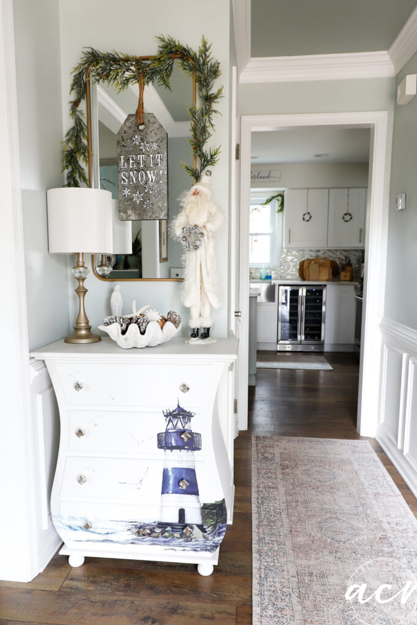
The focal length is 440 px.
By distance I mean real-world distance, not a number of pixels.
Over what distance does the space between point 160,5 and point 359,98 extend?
1.67 metres

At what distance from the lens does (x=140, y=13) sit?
80.3 inches

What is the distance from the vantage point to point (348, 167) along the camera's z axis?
256 inches

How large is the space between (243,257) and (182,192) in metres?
1.34

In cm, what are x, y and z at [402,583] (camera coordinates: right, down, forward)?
(79, 111, 177)

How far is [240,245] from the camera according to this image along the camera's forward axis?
3.33 meters

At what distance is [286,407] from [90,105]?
290cm

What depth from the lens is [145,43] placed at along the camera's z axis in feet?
6.71

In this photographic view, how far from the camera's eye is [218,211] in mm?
1942

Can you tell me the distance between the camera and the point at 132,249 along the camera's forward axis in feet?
7.08

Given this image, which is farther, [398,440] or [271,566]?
[398,440]

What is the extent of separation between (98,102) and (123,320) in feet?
3.58

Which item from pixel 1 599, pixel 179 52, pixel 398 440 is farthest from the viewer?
pixel 398 440

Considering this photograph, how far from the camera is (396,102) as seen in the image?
9.81ft

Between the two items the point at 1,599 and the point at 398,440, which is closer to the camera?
the point at 1,599

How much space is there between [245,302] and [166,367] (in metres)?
1.73

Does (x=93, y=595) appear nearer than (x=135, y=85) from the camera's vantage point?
Yes

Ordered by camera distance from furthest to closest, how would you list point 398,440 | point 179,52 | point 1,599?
point 398,440 > point 179,52 > point 1,599

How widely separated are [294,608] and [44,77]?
240cm

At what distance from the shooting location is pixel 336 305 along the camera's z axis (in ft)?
20.6

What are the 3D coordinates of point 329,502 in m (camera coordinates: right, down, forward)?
(0.66, 1.04, 2.37)

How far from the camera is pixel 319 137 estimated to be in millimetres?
5118

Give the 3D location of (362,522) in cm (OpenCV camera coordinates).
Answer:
(78, 106, 220)
